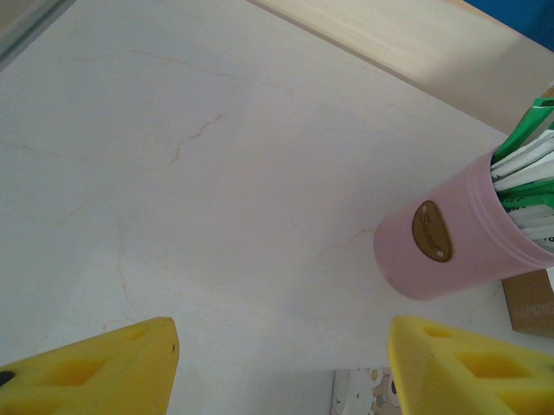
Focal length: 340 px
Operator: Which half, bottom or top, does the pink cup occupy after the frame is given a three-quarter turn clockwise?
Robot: Top.
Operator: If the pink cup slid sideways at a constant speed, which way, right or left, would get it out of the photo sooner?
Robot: Right.
